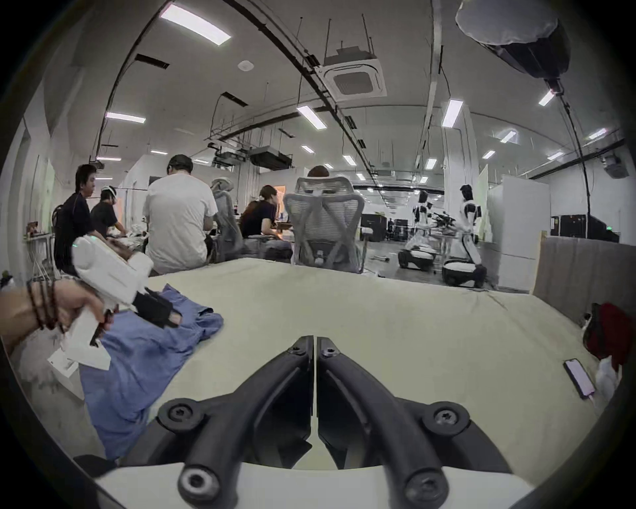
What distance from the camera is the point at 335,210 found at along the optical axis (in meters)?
1.063

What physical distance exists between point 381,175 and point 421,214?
4.928 m

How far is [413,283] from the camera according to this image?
0.887 metres

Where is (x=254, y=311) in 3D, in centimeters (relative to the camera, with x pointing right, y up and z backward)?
(-19.4, -17.2, -54.3)

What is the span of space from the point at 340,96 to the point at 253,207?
9.348 feet

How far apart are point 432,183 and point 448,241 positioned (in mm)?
4448

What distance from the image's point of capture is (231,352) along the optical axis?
33.7cm

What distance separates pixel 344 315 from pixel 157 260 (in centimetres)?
112.9

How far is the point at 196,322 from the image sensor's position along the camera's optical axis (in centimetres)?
39.6

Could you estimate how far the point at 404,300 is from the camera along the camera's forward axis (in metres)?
0.667

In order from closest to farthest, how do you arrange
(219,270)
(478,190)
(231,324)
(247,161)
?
(231,324), (219,270), (478,190), (247,161)

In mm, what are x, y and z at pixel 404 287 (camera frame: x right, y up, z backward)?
(415, -154, -833)

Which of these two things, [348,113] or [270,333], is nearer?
[270,333]

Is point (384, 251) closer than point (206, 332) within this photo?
No

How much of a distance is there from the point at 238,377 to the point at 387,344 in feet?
1.097

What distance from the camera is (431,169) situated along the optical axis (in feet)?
19.295

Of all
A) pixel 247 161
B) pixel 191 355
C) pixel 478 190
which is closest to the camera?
pixel 191 355

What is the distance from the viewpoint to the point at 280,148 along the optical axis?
662.8 cm

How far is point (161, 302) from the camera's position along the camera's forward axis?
0.820 feet

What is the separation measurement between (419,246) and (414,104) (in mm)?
4497

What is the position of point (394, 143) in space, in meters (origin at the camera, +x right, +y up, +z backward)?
(2.918, 4.285, -6.074)

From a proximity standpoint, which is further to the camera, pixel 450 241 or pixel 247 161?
pixel 247 161

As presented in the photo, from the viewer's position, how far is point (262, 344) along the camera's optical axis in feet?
1.249
